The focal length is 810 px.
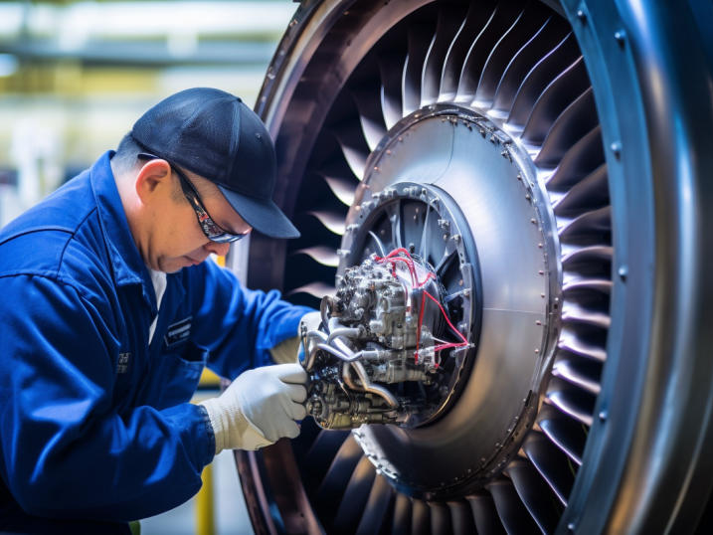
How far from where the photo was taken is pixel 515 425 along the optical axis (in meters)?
1.51

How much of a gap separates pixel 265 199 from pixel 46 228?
45 centimetres

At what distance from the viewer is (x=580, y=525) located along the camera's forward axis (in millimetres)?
1126

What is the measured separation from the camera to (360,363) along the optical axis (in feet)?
5.33

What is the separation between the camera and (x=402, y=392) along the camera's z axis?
1768 millimetres

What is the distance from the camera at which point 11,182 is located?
20.3 ft

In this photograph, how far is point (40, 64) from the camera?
6.95 m

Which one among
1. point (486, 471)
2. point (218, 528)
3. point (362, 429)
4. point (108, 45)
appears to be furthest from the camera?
point (108, 45)

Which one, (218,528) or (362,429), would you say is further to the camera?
(218,528)

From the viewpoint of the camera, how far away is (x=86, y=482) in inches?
54.3

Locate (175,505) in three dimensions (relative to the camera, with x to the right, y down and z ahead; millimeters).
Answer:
(-356, 469, 1578)

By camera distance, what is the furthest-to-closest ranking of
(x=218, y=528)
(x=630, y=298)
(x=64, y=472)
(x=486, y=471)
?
(x=218, y=528), (x=486, y=471), (x=64, y=472), (x=630, y=298)

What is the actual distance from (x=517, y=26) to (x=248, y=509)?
1.41m

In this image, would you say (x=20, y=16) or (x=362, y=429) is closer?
(x=362, y=429)

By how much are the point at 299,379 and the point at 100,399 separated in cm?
45

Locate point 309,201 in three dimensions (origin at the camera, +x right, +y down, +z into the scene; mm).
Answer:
(-139, -196, 2395)

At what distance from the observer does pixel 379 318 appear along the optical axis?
1.63 meters

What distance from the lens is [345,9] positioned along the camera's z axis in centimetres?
193

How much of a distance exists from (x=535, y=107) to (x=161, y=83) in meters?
7.49

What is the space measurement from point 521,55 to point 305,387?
0.82 metres

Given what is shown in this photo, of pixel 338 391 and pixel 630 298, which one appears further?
pixel 338 391

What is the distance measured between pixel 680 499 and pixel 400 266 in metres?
0.82

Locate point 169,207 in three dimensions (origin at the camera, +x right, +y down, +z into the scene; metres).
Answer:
(-0.39, -0.13, 1.69)
